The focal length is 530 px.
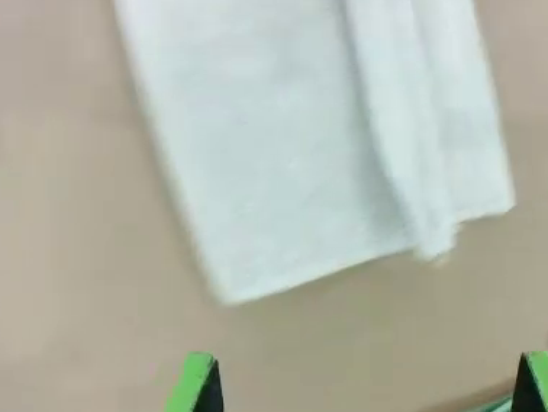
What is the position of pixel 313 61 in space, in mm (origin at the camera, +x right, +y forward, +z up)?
(18, 254, 71)

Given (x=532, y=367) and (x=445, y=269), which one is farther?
(x=445, y=269)

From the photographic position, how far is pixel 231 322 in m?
0.281

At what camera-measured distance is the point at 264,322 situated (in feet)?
0.925

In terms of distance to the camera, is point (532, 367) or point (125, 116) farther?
point (125, 116)

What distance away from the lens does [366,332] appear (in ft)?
0.939

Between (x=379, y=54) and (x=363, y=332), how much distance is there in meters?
0.151

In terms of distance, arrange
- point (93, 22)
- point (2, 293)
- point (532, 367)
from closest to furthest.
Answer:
point (532, 367), point (93, 22), point (2, 293)

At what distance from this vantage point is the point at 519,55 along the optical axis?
0.258 m

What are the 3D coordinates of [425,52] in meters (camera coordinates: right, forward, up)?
(0.076, 0.254, 0.079)

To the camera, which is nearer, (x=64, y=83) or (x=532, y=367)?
(x=532, y=367)

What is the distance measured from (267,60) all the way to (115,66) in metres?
0.076

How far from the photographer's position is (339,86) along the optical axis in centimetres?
25.7

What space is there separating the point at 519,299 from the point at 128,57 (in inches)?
10.14

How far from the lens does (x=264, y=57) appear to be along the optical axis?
252mm

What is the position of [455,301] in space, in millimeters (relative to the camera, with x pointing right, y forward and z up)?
(103, 285, -54)

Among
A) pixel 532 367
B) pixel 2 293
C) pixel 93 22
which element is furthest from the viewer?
pixel 2 293

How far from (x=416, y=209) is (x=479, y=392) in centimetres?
13.1

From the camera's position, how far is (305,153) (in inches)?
10.36

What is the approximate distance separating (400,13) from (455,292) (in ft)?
0.513

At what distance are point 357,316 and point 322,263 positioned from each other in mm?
38

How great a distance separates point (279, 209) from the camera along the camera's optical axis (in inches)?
10.57

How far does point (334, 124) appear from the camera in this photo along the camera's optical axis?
261 mm
